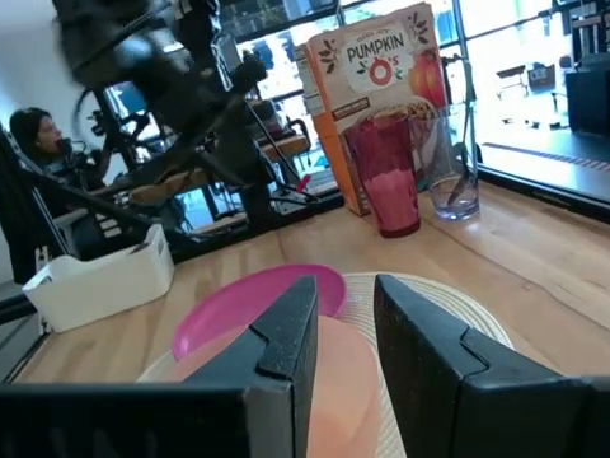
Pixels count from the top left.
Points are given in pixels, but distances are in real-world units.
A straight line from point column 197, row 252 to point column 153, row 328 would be 23.6cm long.
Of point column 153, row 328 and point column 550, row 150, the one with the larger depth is point column 550, row 150.
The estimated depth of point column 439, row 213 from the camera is 58.3cm.
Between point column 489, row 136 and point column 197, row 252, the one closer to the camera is point column 197, row 252.
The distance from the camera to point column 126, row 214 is 71.1cm.
